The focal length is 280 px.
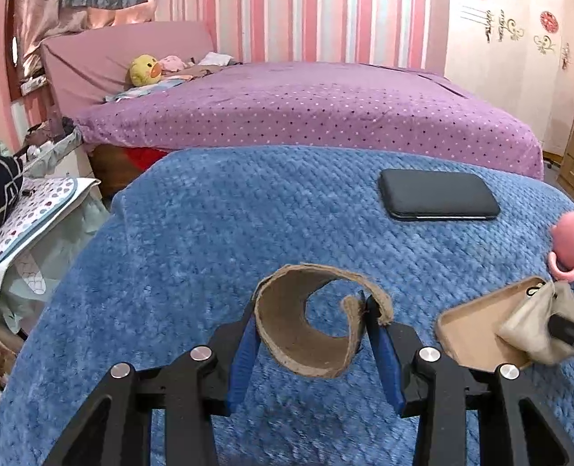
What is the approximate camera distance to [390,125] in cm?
81.9

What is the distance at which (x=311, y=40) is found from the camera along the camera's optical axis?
2252mm

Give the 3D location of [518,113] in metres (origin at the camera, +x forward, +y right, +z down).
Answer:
(1.654, 2.012, -1.080)

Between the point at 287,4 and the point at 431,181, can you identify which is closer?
the point at 431,181

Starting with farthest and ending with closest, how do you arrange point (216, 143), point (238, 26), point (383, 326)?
point (238, 26) → point (216, 143) → point (383, 326)

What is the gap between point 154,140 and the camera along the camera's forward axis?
100.5 centimetres

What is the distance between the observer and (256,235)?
270 mm

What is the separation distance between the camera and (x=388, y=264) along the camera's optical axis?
237mm

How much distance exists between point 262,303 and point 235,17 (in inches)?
122.00

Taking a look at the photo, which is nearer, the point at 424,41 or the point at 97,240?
the point at 97,240

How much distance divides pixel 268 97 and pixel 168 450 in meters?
1.014

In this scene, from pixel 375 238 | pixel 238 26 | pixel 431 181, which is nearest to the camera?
pixel 375 238

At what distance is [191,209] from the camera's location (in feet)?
1.002

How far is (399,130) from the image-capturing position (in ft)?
2.689

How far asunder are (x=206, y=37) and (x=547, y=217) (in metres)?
3.107

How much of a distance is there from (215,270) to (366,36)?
2804mm

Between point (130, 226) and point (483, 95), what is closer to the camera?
point (130, 226)

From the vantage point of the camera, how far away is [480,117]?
0.763 meters

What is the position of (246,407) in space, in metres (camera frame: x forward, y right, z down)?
(0.148, -0.028, 0.108)

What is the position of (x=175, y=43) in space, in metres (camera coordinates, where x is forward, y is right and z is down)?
(1.819, -0.983, -1.588)

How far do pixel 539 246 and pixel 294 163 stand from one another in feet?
1.113

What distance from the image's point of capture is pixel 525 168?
74.3 centimetres

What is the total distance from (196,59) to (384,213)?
260.8 cm
